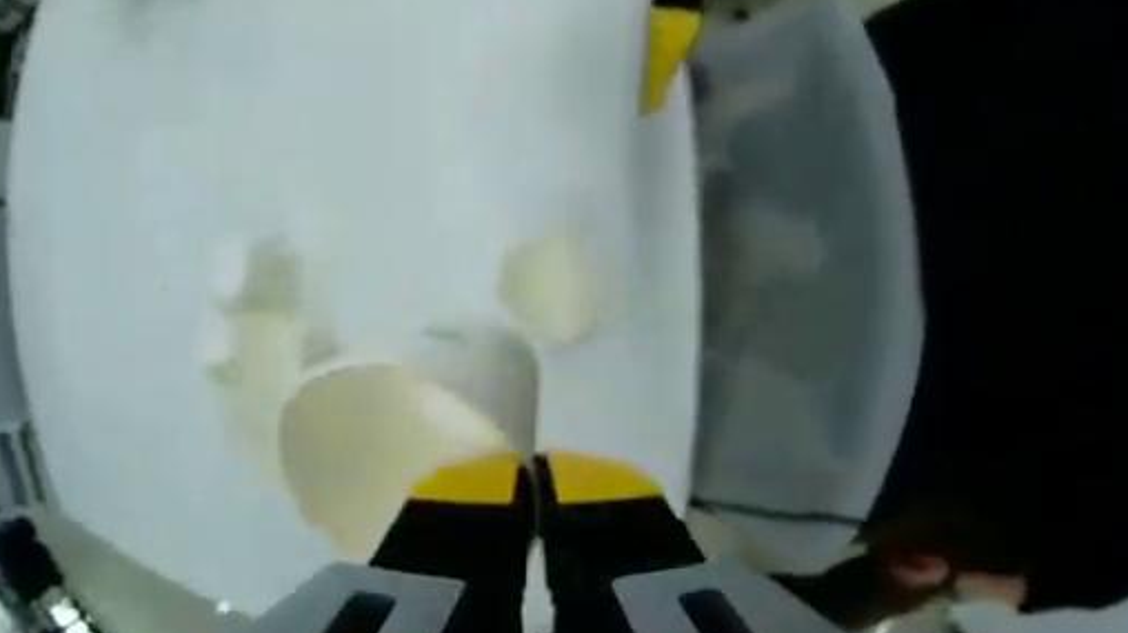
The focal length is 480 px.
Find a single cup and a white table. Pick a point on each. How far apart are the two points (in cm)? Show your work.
Single cup: pixel (545, 287), depth ~ 31.8 cm
White table: pixel (318, 105), depth ~ 41.3 cm
Gap in the image plane ~ 26.9 cm
Depth gap = 41.3 - 31.8 = 9.5 cm
Straight-line distance = sqrt(gap in the image plane**2 + depth gap**2) = sqrt(26.9**2 + 9.5**2) = 28.5 cm
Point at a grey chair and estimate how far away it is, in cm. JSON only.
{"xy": [796, 260], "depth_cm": 34.0}
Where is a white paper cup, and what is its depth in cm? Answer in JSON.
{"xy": [367, 456], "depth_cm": 10.1}
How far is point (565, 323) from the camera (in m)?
0.32
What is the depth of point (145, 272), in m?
0.45
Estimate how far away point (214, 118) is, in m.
0.43
